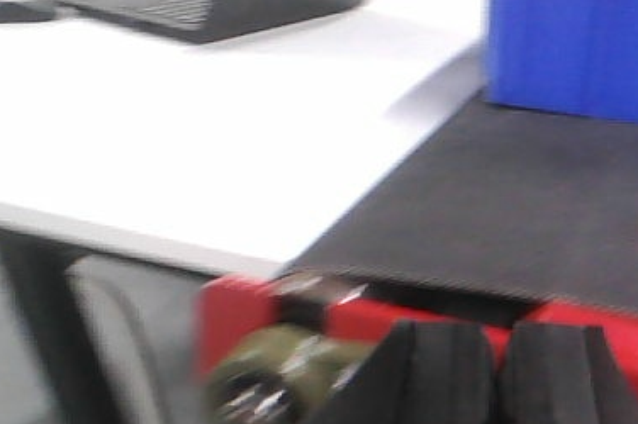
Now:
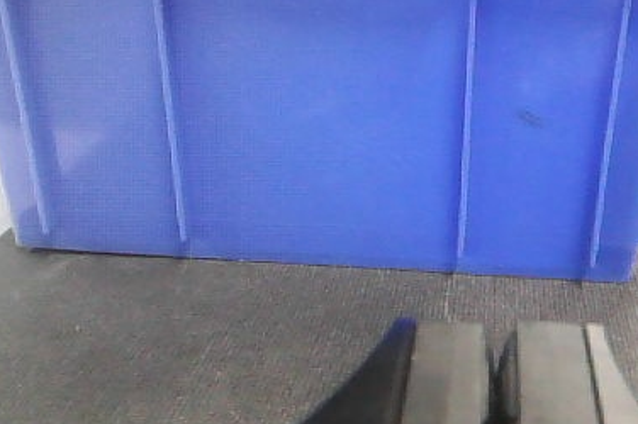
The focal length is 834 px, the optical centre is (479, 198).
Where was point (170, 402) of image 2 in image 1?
[609, 170]
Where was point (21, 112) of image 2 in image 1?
[517, 18]
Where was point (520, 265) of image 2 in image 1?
out of view
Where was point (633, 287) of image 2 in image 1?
out of view
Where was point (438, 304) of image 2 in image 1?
out of view
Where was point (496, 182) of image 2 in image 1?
out of view
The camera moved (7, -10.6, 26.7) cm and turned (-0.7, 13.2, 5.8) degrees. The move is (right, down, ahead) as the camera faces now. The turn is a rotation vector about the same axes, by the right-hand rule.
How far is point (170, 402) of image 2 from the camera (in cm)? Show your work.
In image 1: (609, 170)
Lens distortion: small
With the camera's turn undone = (609, 170) rotated by (0.7, -13.2, -5.8) degrees = (412, 157)
Shift in y = 157 - 402 = -245 px
Pixels from centre = 157 - 198 = -41 px
Depth = (focal length * move down - pixels from centre * move ahead) / shift = (834 * (-10.6) - (-41) * 26.7) / (-245) = (-8840.4 - (-1094.7)) / (-245) = -7745.7 / (-245) = 31.6 cm
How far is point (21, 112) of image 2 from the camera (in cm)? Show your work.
In image 1: (517, 18)
Lens distortion: small
With the camera's turn undone = (517, 18) rotated by (0.7, -13.2, -5.8) degrees = (304, 11)
Shift in x = 304 - 21 = 283 px
Pixels from centre = 304 - 479 = -175 px
Depth = (focal length * move right - pixels from centre * move ahead) / shift = (834 * 7 - (-175) * 26.7) / 283 = (5838 - (-4672.5)) / 283 = 10510.5 / 283 = 37.1 cm
